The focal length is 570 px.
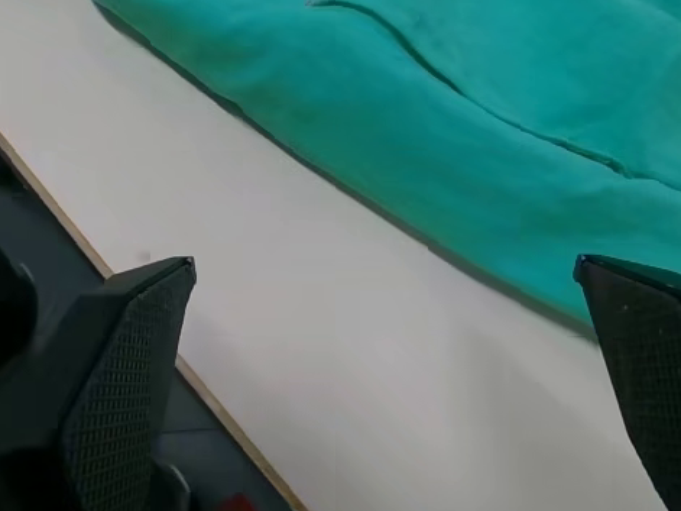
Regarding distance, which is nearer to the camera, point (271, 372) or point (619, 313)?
point (619, 313)

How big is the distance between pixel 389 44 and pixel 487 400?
104 millimetres

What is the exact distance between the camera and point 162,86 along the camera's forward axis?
182 millimetres

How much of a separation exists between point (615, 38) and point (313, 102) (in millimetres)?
101

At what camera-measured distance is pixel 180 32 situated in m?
0.18

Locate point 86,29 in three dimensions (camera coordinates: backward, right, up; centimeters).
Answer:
(-18.7, -8.7, 7.7)

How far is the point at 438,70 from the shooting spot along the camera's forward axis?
170 millimetres

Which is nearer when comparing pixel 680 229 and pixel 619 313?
pixel 619 313

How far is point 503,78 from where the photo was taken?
18.3 centimetres

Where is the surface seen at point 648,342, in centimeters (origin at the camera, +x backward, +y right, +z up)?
(-8.2, 4.4, -1.2)

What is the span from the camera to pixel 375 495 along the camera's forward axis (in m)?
0.14

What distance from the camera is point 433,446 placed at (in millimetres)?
147

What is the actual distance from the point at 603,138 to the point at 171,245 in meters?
0.14

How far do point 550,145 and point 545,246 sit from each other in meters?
0.03

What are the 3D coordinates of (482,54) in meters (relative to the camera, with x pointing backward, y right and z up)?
(-0.184, 0.046, 0.066)

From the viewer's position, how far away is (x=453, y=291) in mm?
170

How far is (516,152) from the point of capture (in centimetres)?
15.8

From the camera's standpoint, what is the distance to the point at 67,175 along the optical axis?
0.537ft

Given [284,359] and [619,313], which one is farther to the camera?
[284,359]

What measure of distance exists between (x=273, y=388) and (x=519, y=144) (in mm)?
94
